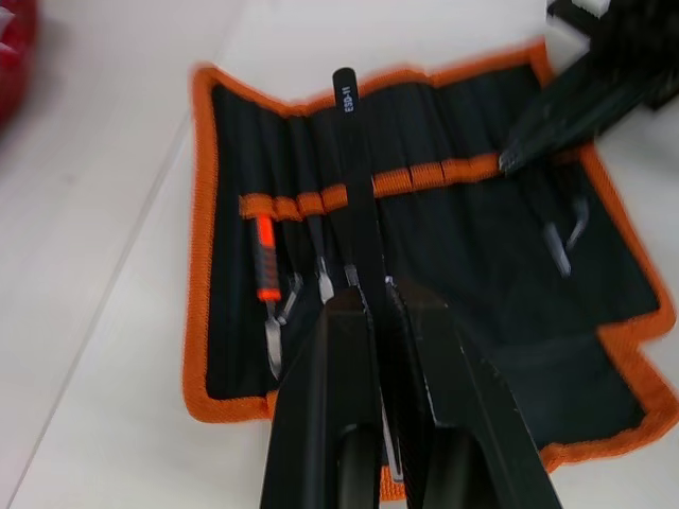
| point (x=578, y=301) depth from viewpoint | 17.9 centimeters |
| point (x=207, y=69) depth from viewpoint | 21.2 centimeters |
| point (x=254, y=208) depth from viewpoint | 20.5 centimeters |
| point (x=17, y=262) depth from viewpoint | 24.2 centimeters |
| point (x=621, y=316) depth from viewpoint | 17.4 centimeters |
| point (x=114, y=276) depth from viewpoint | 22.6 centimeters |
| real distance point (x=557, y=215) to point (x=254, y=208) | 14.5 centimeters |
